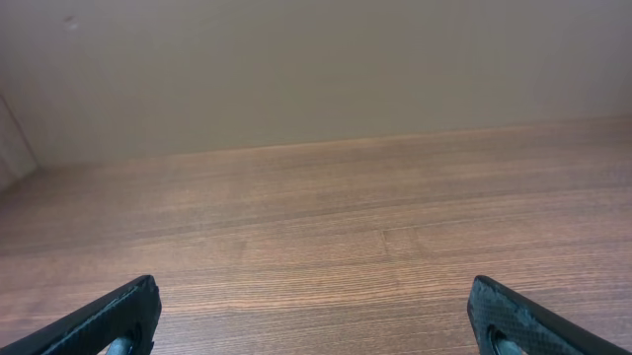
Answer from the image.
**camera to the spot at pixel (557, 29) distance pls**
About 53.2 centimeters

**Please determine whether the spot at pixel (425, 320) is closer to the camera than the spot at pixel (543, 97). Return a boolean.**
True

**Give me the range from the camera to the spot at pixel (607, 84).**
About 58.4 centimeters

